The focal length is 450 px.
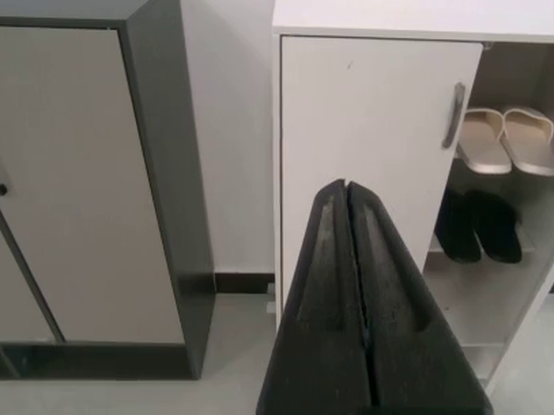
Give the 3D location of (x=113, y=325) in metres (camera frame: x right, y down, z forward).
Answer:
(-0.318, 0.232, 0.891)

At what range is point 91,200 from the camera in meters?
0.72

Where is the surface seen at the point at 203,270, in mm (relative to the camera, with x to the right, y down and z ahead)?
(-164, 142, 1021)

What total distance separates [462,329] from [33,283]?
837 mm

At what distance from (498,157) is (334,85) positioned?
306 millimetres

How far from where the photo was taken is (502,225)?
0.84 meters

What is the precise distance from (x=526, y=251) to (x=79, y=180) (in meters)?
0.79

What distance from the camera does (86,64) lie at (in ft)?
1.96

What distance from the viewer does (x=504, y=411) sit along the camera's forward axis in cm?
91.0

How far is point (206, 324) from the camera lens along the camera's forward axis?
1.05 m

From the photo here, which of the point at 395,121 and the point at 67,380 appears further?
the point at 67,380

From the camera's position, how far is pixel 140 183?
0.70 m

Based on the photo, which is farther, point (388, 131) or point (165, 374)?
point (165, 374)

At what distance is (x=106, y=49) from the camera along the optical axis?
584 mm

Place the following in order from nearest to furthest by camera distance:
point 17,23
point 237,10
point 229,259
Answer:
point 17,23, point 237,10, point 229,259

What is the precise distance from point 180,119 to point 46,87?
0.25 meters

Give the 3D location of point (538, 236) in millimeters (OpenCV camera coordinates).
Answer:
(488, 53, 793)

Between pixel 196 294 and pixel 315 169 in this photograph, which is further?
pixel 196 294

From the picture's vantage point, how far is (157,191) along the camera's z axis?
28.11 inches

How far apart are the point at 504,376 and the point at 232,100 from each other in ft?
2.80

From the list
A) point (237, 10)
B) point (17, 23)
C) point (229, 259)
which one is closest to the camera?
point (17, 23)

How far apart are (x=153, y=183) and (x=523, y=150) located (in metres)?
0.60

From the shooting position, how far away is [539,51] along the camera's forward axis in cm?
79.1
